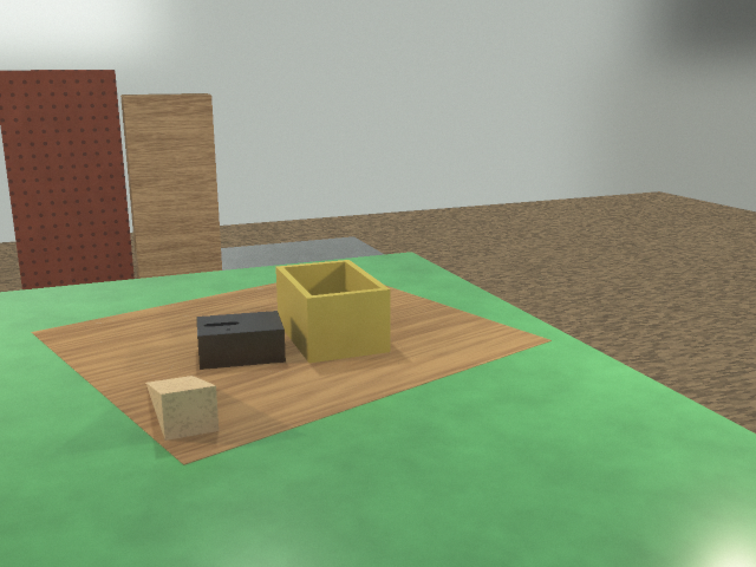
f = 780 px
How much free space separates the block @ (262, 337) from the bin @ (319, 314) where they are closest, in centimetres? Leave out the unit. 1.4
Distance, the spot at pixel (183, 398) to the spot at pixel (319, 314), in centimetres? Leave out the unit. 19.5
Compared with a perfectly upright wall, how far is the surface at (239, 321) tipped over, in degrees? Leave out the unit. 88
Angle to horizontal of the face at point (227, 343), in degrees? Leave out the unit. 90
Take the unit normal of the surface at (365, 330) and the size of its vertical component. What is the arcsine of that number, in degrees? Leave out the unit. 0
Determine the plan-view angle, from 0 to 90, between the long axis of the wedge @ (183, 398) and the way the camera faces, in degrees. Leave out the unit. 23
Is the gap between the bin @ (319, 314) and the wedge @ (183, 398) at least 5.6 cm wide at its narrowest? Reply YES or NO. YES.
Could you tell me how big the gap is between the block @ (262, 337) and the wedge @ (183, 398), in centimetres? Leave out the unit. 1.6
